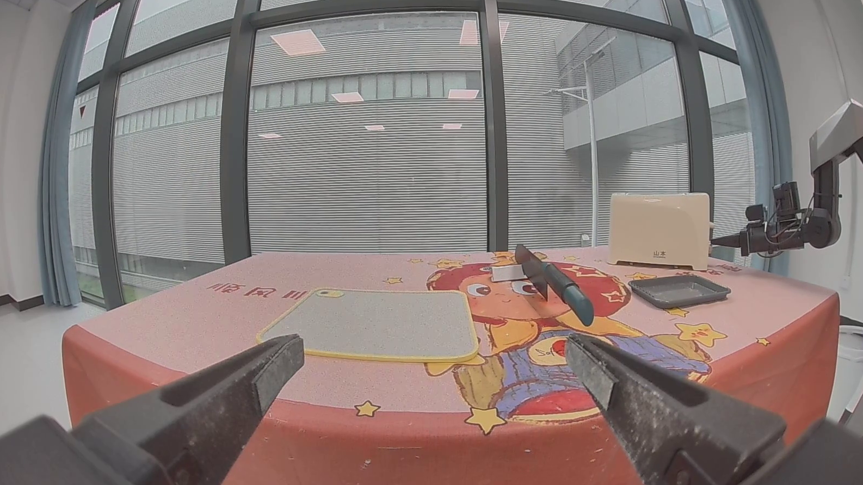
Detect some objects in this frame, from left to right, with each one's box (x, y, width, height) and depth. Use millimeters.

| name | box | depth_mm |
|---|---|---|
| grey cutting board | [258, 288, 220, 74] | 339 |
| black knife | [515, 244, 79, 82] | 389 |
| cream toaster | [609, 193, 104, 77] | 473 |

